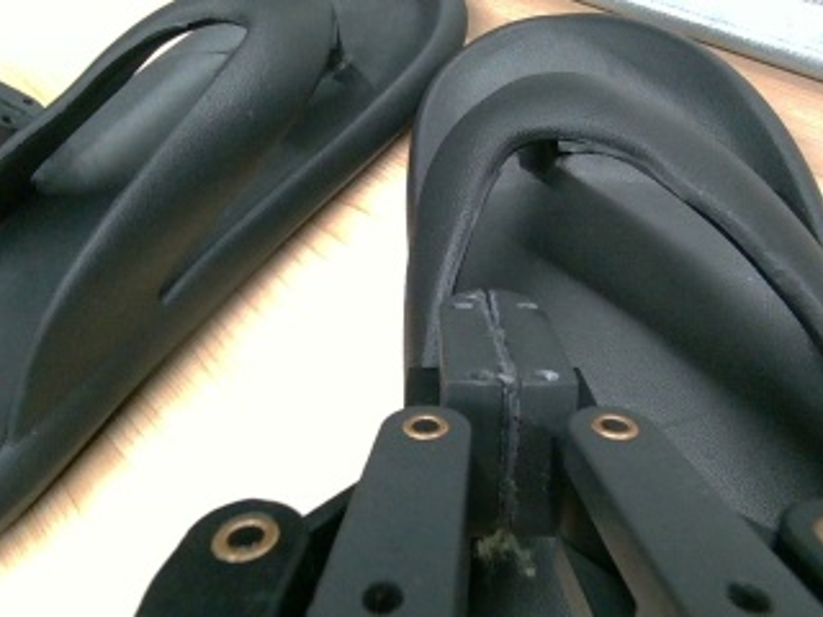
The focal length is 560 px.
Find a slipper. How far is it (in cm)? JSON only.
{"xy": [140, 199], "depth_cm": 15.1}
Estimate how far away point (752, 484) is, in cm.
11.4
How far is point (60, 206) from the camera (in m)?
0.202
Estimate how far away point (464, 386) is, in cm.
7.9
